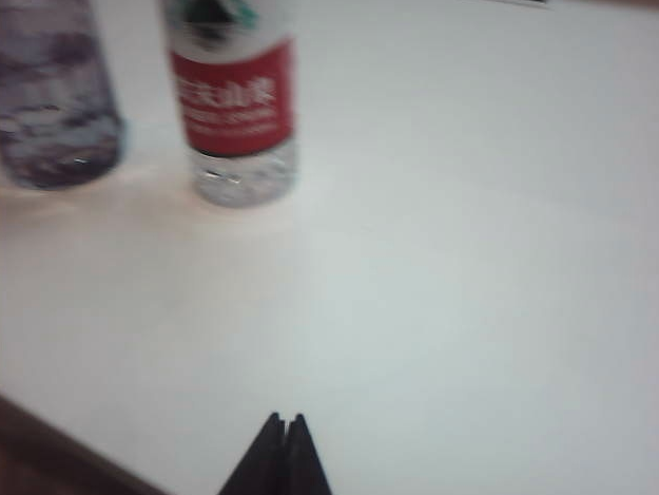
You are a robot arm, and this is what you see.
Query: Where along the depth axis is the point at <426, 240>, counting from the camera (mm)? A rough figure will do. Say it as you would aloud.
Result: Two hundred fifty-seven millimetres
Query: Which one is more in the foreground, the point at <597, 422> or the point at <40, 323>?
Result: The point at <597, 422>
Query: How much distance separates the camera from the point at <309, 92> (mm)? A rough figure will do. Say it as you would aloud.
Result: Three hundred seventy-seven millimetres
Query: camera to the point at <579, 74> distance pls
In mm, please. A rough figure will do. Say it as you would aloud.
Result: Three hundred ninety-nine millimetres
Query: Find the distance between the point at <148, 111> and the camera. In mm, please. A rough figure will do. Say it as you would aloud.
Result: Three hundred fifty-five millimetres
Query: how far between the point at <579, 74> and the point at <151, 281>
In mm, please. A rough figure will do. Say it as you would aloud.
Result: Three hundred seventy-three millimetres
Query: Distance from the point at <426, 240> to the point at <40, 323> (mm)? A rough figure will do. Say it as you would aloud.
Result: One hundred ninety millimetres
